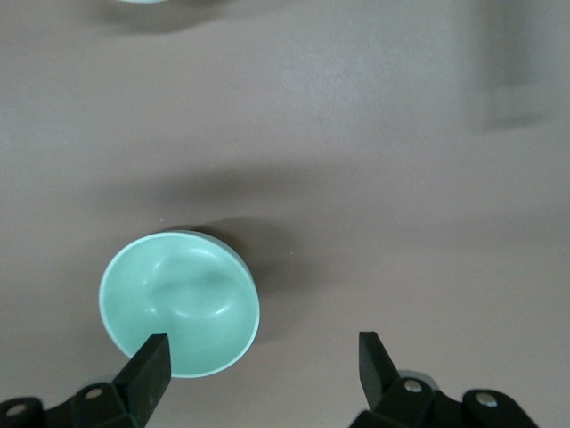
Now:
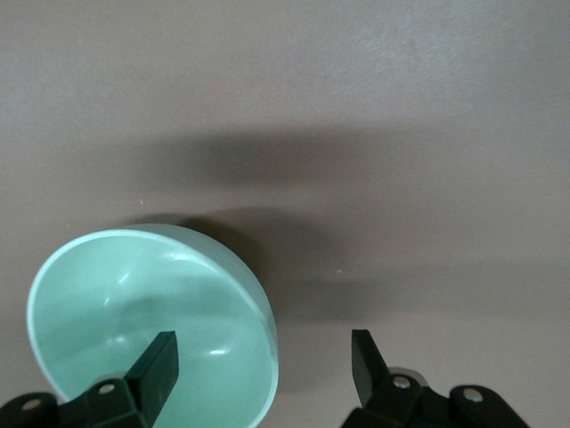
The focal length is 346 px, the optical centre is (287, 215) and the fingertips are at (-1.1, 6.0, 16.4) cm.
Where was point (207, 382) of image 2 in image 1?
[208, 333]
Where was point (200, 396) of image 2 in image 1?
[205, 342]
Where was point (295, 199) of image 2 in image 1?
[260, 210]
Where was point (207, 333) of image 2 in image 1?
[208, 302]
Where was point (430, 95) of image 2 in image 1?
[332, 145]
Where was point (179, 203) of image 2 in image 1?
[186, 218]
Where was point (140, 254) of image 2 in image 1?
[165, 252]
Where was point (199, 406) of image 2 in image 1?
[206, 347]
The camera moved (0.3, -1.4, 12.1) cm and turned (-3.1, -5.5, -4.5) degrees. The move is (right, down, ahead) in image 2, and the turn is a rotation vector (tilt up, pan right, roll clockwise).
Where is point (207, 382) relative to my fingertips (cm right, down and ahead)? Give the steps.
In image 1: (208, 333)
Lens distortion: small
With the camera's turn undone = (208, 333) rotated by (3.1, 5.5, 4.5) degrees = (235, 306)
Disparity in y = 306 - 382 = -76 px
Pixels from centre = 306 - 215 = 91 px
Depth = (focal length * move down - pixels from centre * move ahead) / disparity = (346 * (-1.4) - 91 * 12.1) / (-76) = (-484.4 - 1101.1) / (-76) = -1585.5 / (-76) = 20.9 cm
Right of the camera: about -4.9 cm
Down from the camera: about 10.2 cm
From the fingertips = (right, down, depth) - fingertips = (-4.9, 10.2, 20.9) - (-1.1, 6.0, 16.4) = (-3.8, 4.2, 4.5) cm
Between the fingers? no
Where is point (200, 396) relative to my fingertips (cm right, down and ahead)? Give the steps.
In image 1: (205, 342)
Lens distortion: small
With the camera's turn undone = (205, 342) rotated by (3.1, 5.5, 4.5) degrees = (232, 314)
Disparity in y = 314 - 396 = -82 px
Pixels from centre = 314 - 215 = 99 px
Depth = (focal length * move down - pixels from centre * move ahead) / disparity = (346 * (-1.4) - 99 * 12.1) / (-82) = (-484.4 - 1197.9) / (-82) = -1682.3 / (-82) = 20.5 cm
Right of the camera = (x - centre x) * depth / focal length = (200 - 287) * 20.5 / 346 = -5.2 cm
Down from the camera = (y - centre y) * depth / focal length = (396 - 215) * 20.5 / 346 = 10.7 cm
From the fingertips = (right, down, depth) - fingertips = (-5.2, 10.7, 20.5) - (-1.1, 6.0, 16.4) = (-4.1, 4.7, 4.1) cm
Between the fingers? no
